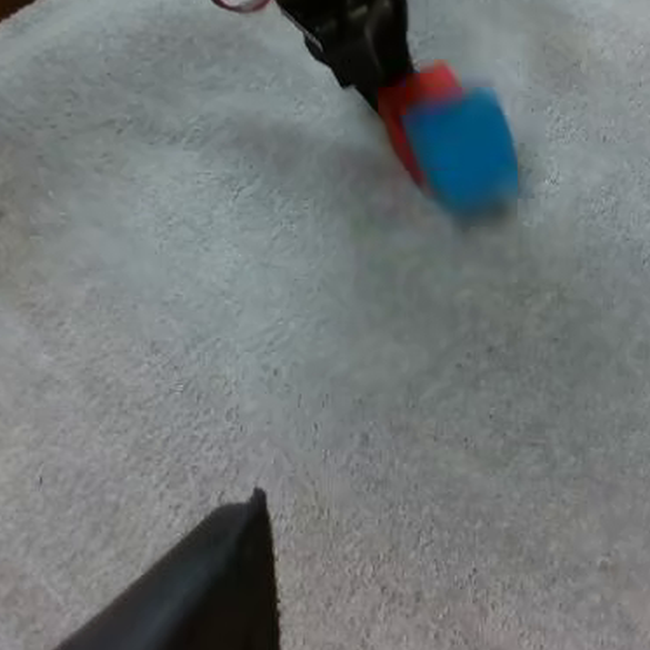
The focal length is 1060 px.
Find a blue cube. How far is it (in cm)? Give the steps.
Pixel: (466, 148)
Edges: (421, 168), (511, 137)
Span in the image = √((511 − 421)² + (168 − 137)²) = 95 px
Real span ≈ 4.5 cm
Depth = focal length × real span / span in the image = 1060 × 4.5 / 95 = 50.2 cm
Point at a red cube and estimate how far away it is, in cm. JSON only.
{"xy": [413, 100], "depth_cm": 50.5}
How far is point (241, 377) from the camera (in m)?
0.482
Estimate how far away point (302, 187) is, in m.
0.554
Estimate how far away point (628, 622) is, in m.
0.389
